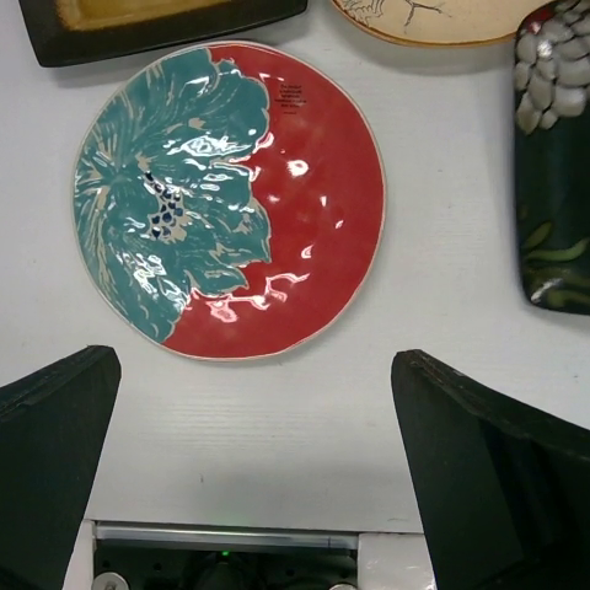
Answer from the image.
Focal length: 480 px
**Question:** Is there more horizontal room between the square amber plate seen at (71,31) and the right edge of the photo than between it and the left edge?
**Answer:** yes

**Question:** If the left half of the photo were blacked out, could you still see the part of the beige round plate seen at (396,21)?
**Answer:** yes

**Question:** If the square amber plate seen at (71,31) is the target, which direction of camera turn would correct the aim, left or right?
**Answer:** left

